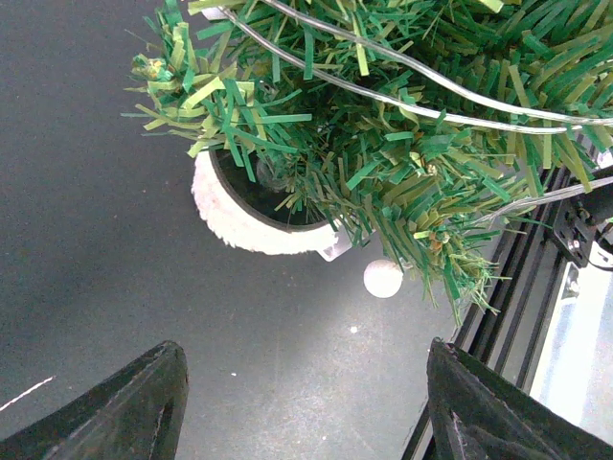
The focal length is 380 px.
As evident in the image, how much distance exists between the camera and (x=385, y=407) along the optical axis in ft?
0.934

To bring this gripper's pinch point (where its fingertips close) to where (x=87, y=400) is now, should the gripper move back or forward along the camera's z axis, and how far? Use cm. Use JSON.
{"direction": "back", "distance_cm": 3.4}

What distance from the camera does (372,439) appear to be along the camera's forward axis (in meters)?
0.272

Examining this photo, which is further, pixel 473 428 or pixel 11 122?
pixel 11 122

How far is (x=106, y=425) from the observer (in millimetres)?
59

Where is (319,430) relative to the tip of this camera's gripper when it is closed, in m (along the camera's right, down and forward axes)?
(0.007, 0.102, 0.161)

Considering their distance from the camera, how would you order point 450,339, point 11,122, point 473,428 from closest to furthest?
point 473,428 → point 11,122 → point 450,339

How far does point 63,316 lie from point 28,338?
1.9 cm

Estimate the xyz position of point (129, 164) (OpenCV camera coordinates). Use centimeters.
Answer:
(-11.9, -4.6, 25.0)

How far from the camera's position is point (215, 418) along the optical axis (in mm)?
229

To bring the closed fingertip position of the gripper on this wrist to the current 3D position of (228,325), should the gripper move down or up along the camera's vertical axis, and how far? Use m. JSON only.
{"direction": "down", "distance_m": 0.028}

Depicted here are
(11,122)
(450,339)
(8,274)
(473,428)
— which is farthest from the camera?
(450,339)

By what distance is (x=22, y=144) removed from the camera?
8.83 inches

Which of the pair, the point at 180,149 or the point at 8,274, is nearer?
the point at 8,274

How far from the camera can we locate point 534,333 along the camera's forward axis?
389 mm

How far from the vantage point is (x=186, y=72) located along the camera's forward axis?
8.0cm

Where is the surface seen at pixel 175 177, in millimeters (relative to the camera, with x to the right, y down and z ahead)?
(-92, -38, 262)

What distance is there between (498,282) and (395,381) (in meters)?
0.173

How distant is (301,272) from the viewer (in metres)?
0.285

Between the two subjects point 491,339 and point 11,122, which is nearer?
point 11,122

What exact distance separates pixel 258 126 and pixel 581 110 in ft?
0.266

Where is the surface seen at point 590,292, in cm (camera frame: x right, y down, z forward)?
(34.5, 7.3, 45.5)

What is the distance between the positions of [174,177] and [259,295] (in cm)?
10.1

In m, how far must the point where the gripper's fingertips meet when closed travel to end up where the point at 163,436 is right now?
0.037

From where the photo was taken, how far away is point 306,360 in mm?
267

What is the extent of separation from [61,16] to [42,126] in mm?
88

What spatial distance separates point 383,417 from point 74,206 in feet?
0.847
